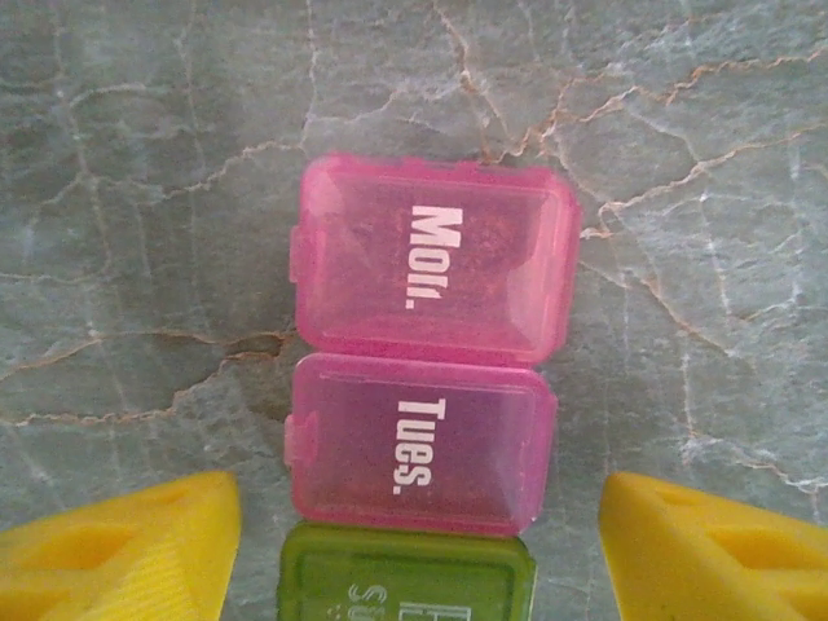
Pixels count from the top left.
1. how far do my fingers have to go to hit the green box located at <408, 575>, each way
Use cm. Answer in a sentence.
For the jaws to reach the green box located at <408, 575>, they need to travel 0.2 centimeters left, 0.7 centimeters down and 1.1 centimeters back.
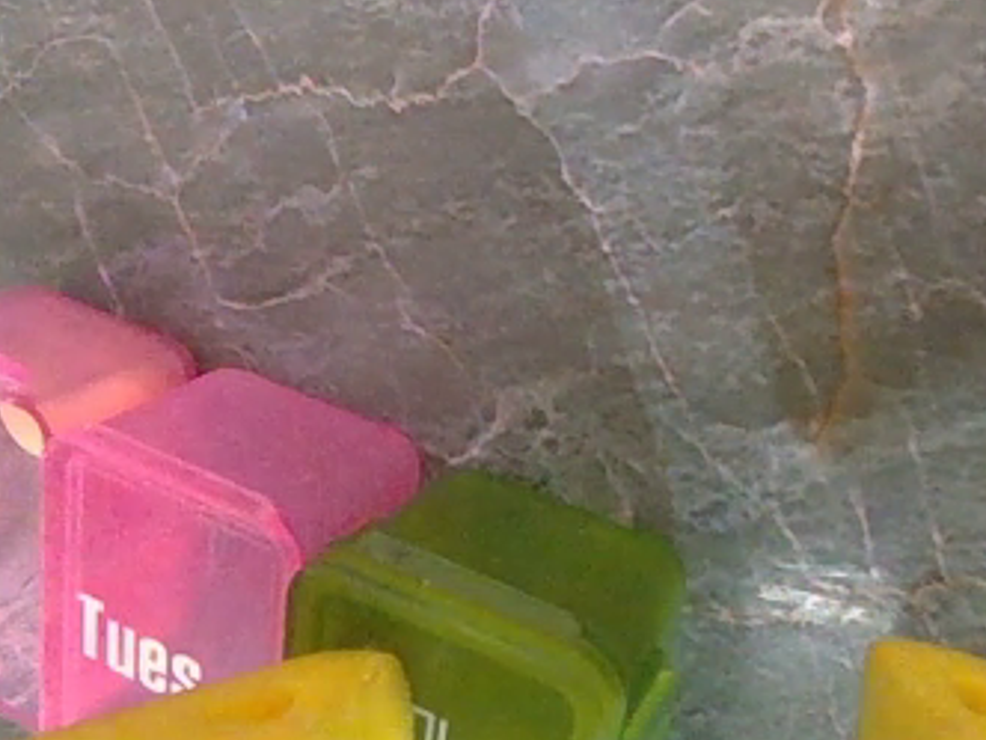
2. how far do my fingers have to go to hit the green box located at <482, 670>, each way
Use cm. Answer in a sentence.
For the jaws to reach the green box located at <482, 670>, they need to travel 1.1 centimeters left, 0.6 centimeters up and 0.3 centimeters back.
